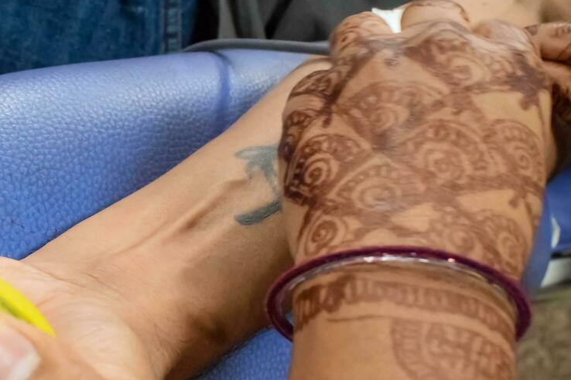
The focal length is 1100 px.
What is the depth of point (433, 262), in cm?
25.8
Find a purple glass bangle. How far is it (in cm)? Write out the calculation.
Location: (388, 258)
Opposite edges: (269, 287), (519, 285)
Span in pixels = sqrt((519 - 269)^2 + (287 - 285)^2) = 250 px
Physical span ≈ 6.0 cm
Depth = focal length * physical span / span in pixels = 1100 * 6.0 / 250 = 26.4 cm
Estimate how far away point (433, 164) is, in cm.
28.2
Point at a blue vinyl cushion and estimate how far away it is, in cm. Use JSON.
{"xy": [50, 186], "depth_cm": 37.3}
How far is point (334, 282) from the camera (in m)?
0.26
